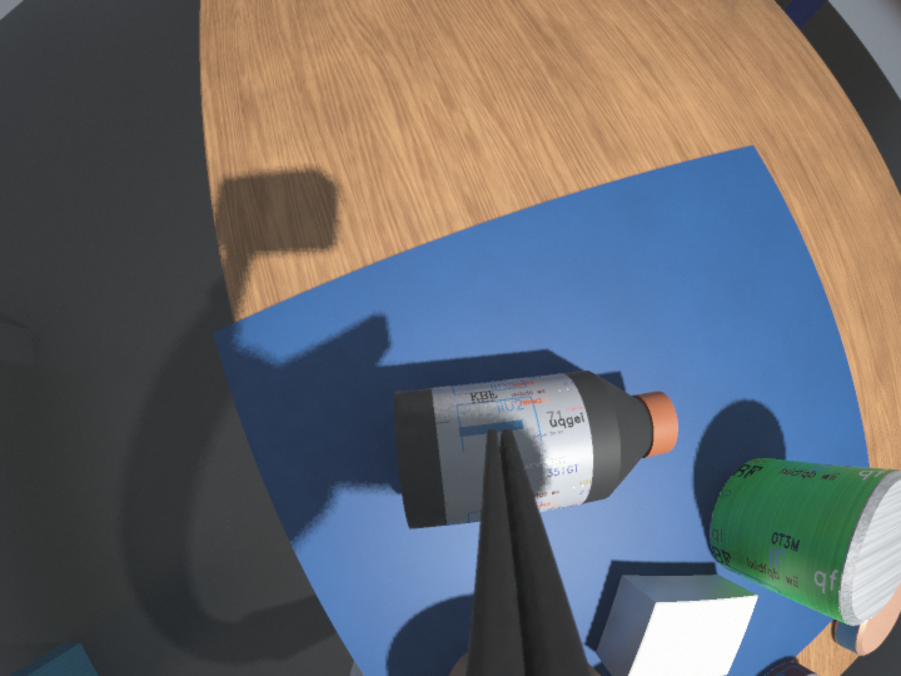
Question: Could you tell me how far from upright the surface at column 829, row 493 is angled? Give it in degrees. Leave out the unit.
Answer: 0

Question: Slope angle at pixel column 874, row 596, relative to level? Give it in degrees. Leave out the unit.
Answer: 0

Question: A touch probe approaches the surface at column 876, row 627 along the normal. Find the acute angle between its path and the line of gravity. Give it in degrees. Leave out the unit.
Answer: 0

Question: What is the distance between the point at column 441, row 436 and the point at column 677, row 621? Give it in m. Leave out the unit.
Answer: 0.155

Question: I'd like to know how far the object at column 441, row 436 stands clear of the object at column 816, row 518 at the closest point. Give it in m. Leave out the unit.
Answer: 0.066

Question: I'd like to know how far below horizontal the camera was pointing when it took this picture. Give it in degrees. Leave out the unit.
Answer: 81

